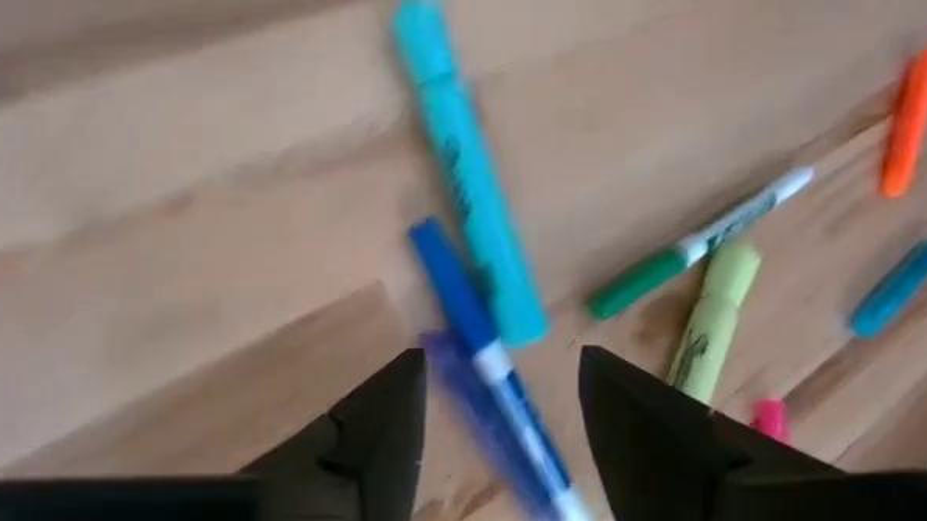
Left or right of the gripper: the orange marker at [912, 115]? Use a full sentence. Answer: From the hand's current position, the orange marker at [912, 115] is to the right.
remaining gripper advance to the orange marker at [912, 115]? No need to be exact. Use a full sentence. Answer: The fingertips would come level with the orange marker at [912, 115] after a forward move of 8 in.
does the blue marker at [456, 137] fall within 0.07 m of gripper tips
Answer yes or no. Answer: no
